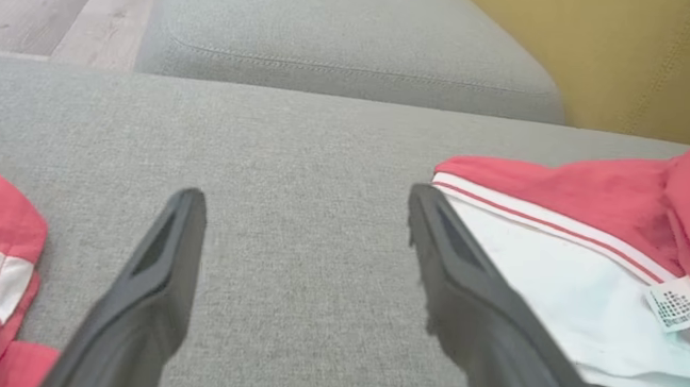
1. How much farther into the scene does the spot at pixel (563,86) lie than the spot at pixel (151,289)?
70.6 cm
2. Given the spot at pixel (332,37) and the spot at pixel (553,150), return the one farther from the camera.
the spot at pixel (332,37)
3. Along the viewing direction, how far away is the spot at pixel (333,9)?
67.1 cm
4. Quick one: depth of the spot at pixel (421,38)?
67.9 cm
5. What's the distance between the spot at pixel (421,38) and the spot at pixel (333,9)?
12.1 cm
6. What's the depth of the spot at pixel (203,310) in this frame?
22.7 cm
